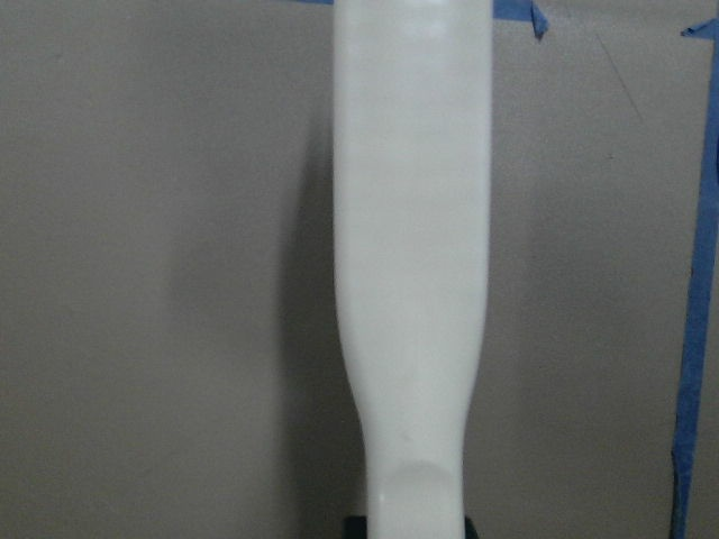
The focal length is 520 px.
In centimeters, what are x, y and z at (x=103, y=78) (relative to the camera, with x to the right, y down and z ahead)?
(-12.5, -9.3, 25.3)

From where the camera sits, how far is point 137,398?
246mm

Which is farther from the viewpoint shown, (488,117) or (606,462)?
(606,462)

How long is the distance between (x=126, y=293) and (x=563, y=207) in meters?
0.209

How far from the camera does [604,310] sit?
236 mm

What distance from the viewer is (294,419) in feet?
0.794

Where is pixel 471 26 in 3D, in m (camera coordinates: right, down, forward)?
(0.027, -0.060, 0.128)

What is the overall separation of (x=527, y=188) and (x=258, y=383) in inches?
6.08

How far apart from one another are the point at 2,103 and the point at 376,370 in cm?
24.5

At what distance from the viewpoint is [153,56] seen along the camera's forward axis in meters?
0.252

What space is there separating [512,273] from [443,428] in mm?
127

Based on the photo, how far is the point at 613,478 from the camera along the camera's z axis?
0.764ft

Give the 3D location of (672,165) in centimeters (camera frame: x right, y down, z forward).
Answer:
(14.2, -4.7, 23.7)

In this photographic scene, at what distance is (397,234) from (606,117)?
0.165m

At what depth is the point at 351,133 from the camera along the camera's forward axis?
0.129 m

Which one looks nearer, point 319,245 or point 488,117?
point 488,117

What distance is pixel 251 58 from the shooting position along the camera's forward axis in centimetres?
25.0

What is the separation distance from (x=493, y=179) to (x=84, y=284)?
201mm

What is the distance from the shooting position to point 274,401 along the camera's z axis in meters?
0.243

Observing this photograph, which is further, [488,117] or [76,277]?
[76,277]

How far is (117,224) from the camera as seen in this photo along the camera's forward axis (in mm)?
250
